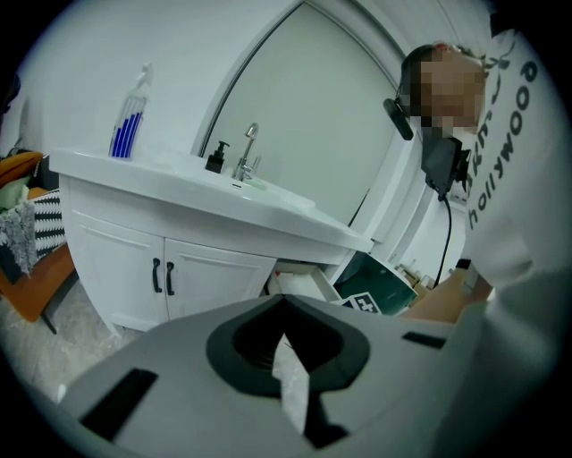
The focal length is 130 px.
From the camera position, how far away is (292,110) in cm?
75.6

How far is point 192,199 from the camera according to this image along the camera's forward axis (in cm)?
20.0

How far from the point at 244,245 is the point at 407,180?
8.290 ft

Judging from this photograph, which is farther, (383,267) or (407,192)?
(407,192)

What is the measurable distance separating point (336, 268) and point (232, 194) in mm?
489

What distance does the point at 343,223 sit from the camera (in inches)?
57.95

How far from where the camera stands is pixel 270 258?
0.374 m

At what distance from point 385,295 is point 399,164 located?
1.363m

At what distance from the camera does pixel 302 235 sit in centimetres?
32.9

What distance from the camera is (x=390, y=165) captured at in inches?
47.22

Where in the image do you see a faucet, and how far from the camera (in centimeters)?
(248, 151), 56.4 centimeters

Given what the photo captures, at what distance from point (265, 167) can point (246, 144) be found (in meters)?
0.206

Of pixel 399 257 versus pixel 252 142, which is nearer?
pixel 252 142

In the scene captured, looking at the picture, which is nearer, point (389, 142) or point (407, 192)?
point (389, 142)

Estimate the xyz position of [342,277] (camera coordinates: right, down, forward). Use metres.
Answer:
(0.503, 0.428, 1.116)

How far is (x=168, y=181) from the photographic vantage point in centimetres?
17.1

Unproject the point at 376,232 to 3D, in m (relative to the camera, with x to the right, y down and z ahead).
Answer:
(1.374, 0.033, 1.829)

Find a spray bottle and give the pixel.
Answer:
[130,124]

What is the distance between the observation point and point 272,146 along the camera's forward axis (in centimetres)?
83.6
